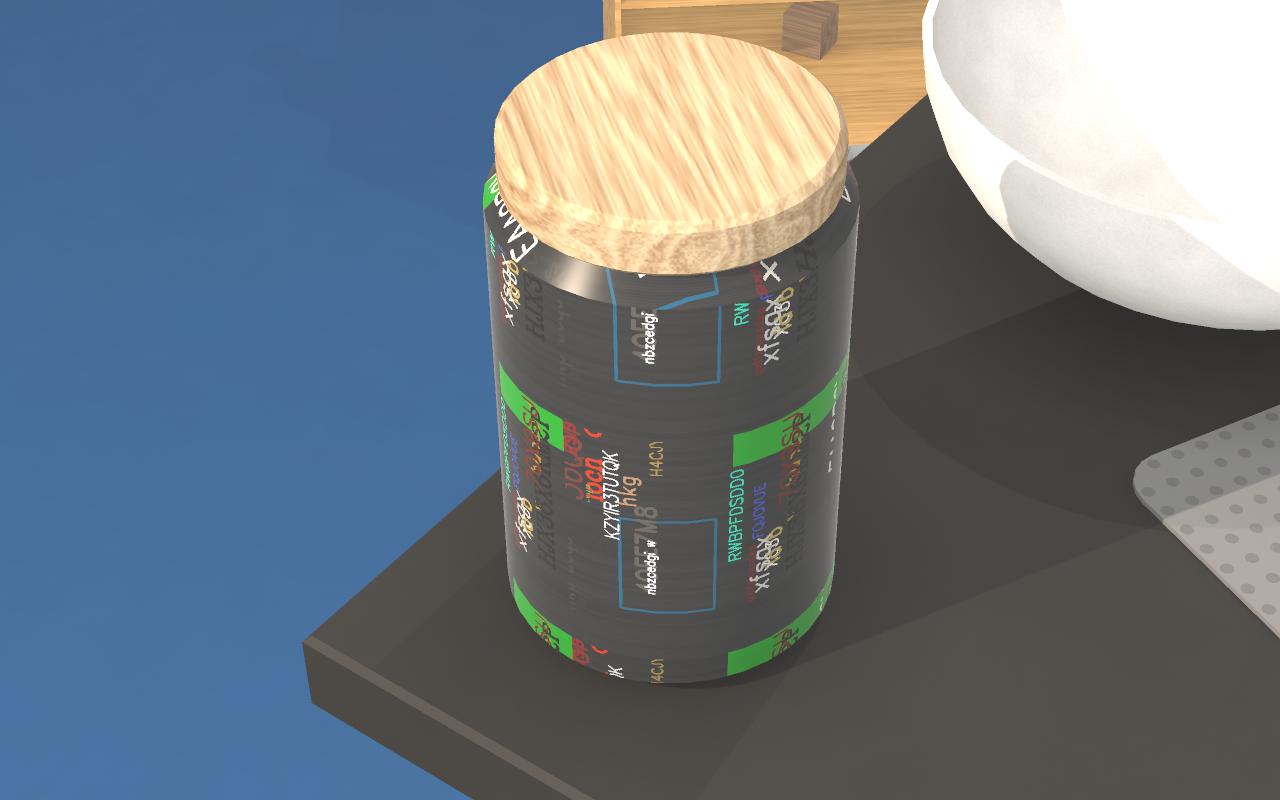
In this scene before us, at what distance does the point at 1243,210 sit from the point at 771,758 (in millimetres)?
280

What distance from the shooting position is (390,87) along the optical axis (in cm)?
228.5

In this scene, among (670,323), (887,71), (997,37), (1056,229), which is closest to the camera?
(670,323)

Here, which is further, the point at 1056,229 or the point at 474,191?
the point at 474,191

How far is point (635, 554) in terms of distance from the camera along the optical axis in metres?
0.53

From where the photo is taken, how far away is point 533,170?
48.4cm

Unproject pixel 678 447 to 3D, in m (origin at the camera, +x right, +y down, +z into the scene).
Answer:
(0.009, 0.011, 0.505)

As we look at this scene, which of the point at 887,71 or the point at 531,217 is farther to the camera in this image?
the point at 887,71

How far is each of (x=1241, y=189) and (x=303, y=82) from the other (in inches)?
66.41

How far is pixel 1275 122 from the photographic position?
74.0 cm

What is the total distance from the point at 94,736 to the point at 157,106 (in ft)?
2.80

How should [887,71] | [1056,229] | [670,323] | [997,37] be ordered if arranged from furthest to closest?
1. [887,71]
2. [997,37]
3. [1056,229]
4. [670,323]

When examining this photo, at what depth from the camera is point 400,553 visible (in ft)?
5.78

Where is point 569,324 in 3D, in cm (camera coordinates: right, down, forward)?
(-1.6, -1.7, 48.9)

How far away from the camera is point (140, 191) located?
2.15 m

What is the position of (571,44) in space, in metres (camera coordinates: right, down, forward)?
(-0.074, -0.383, 2.346)

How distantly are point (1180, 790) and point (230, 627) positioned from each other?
1.25 meters

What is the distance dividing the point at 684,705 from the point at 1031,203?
7.10 inches

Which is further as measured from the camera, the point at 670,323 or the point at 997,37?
the point at 997,37

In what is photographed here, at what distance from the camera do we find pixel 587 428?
1.663ft

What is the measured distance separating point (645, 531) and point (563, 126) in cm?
9.9

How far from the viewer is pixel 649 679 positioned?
0.56 m

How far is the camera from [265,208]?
2123 millimetres
